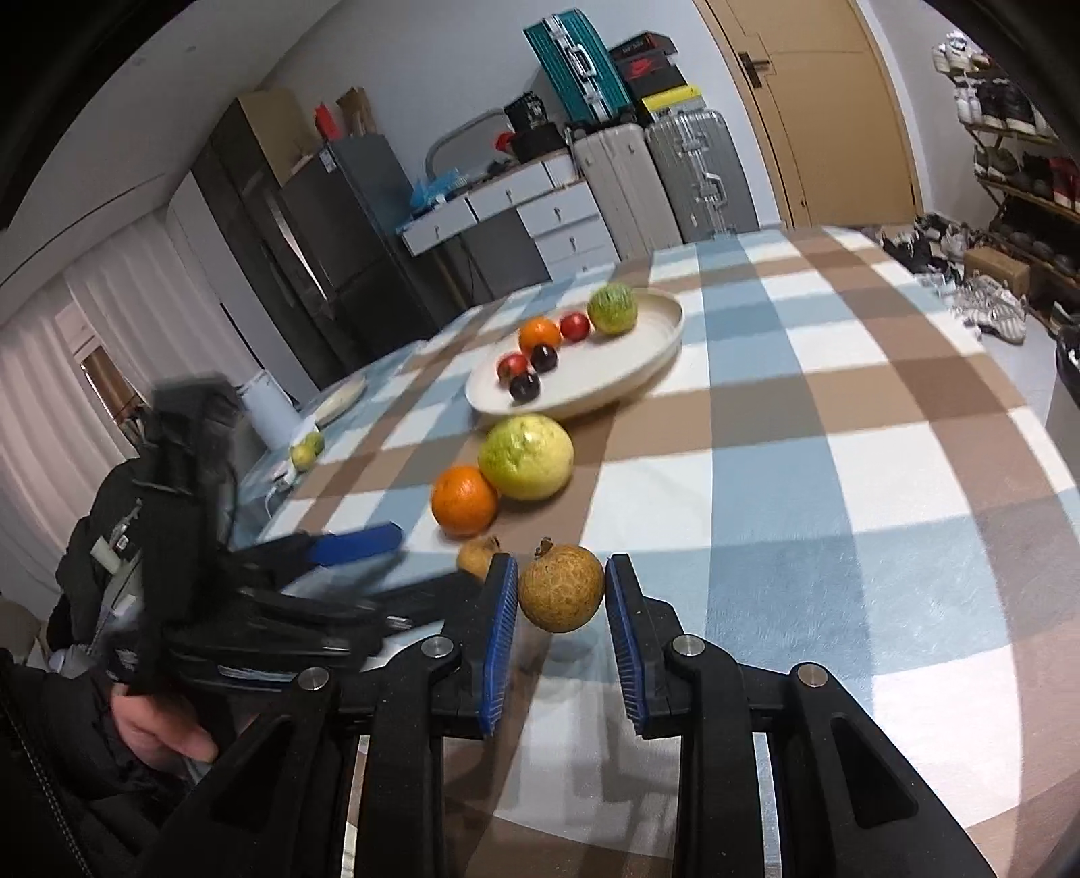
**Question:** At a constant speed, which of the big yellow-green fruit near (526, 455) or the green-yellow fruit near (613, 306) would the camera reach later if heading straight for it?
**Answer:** the green-yellow fruit

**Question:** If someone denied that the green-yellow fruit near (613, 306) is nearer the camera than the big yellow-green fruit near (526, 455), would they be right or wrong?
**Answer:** right

